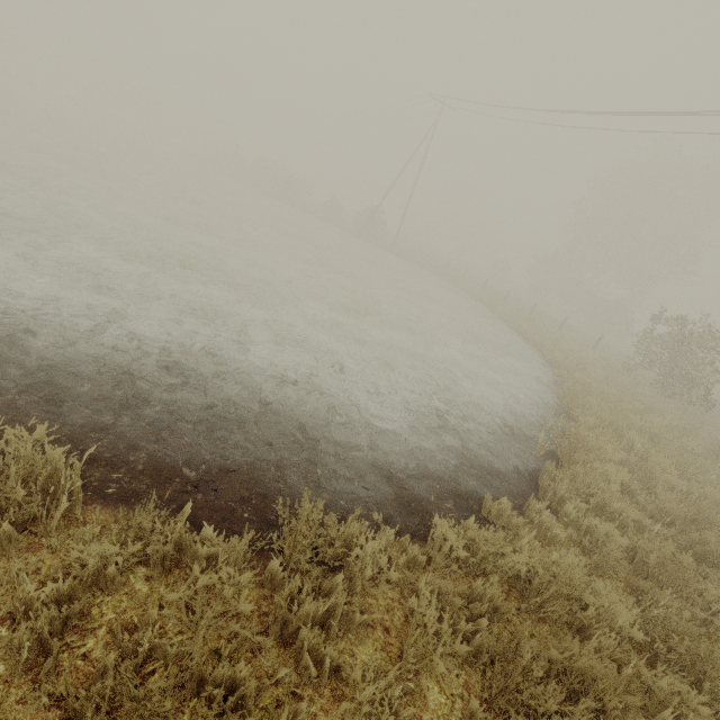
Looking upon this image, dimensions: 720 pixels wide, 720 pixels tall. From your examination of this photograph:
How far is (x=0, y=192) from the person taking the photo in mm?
8883

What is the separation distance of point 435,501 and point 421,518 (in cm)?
45

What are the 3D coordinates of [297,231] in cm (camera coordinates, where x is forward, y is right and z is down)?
(2336, -405, -836)

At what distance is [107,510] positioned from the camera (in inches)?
112

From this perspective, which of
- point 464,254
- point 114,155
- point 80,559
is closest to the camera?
point 80,559

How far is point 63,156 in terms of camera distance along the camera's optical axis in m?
16.5

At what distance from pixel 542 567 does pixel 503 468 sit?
2.53 m

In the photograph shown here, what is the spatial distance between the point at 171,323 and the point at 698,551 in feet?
28.1

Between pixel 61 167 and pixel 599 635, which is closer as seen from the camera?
pixel 599 635

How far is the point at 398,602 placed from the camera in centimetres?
307

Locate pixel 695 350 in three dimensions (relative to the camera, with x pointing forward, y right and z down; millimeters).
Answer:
(14023, 13081, -372)

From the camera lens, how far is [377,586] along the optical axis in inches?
123

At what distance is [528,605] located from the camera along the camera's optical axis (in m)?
3.24

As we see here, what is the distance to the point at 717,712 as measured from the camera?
123 inches

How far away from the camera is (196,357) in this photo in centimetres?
545

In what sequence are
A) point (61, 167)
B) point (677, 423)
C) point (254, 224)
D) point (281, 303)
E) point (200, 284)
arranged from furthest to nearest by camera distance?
point (254, 224), point (61, 167), point (677, 423), point (281, 303), point (200, 284)

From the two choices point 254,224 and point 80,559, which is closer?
point 80,559

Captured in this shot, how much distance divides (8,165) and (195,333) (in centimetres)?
1154

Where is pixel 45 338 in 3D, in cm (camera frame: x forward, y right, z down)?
(452, -395, -28)

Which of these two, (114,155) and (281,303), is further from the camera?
(114,155)

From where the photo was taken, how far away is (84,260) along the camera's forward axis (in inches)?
283

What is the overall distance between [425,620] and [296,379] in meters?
4.18
